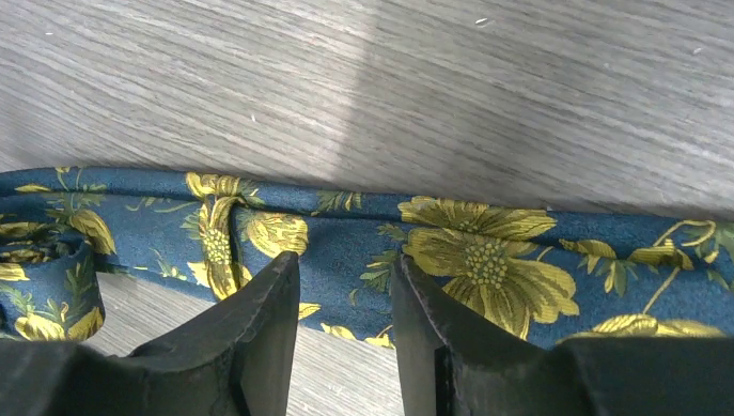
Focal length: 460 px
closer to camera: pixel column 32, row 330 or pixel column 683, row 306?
pixel column 683, row 306
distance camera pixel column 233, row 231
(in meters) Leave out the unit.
0.160
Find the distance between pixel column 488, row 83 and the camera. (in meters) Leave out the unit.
0.123
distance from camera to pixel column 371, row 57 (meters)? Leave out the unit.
0.131
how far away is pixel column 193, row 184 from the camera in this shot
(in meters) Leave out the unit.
0.168
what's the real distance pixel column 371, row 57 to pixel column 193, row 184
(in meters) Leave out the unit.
0.082
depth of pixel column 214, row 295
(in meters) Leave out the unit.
0.173
